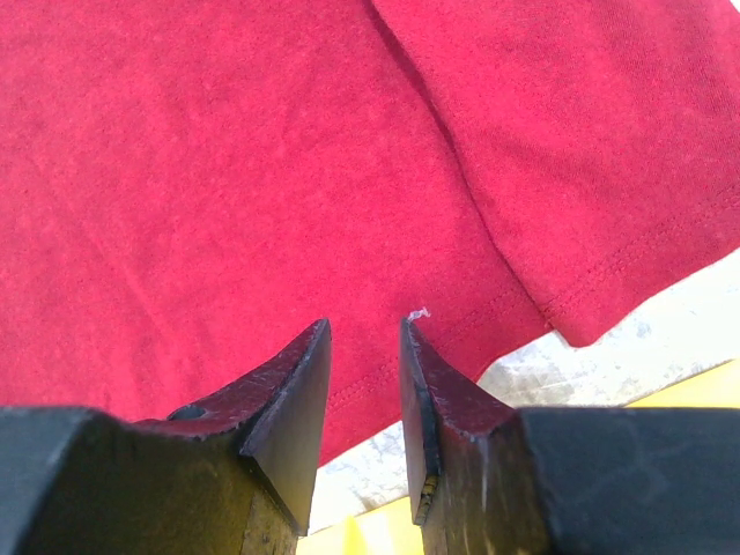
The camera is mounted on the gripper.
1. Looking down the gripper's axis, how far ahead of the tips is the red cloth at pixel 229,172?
around 7.3 centimetres
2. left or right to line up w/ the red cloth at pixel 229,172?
left
